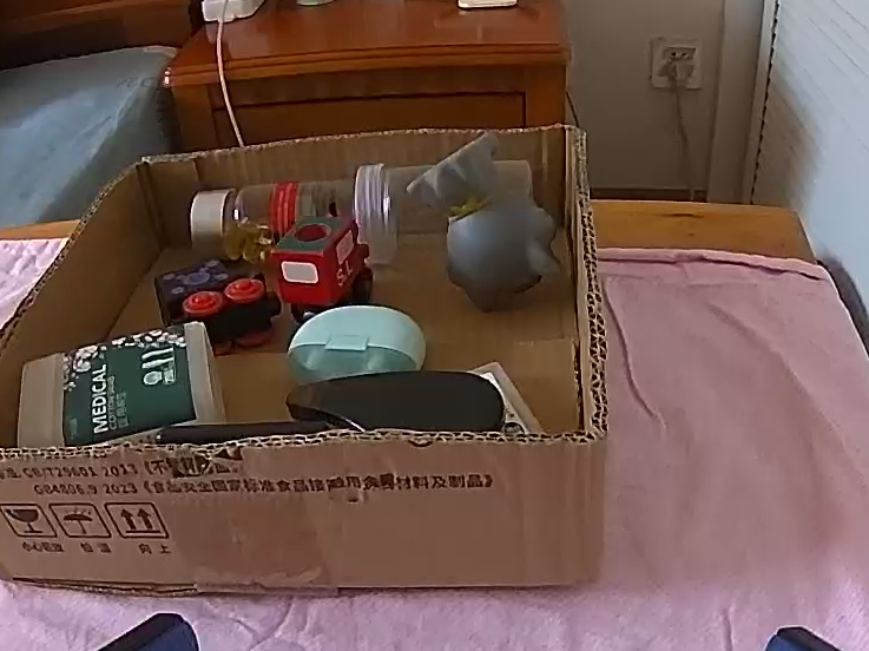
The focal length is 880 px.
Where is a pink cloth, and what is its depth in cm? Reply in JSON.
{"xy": [750, 513], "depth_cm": 33.6}
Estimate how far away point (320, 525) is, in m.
0.287
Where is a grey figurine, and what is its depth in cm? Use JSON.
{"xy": [496, 242], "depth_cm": 38.1}
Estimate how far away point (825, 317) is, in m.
0.426
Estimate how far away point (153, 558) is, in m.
0.304
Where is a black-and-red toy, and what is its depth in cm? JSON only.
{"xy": [219, 301], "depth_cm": 38.8}
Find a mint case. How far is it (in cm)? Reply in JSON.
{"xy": [355, 344], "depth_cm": 36.1}
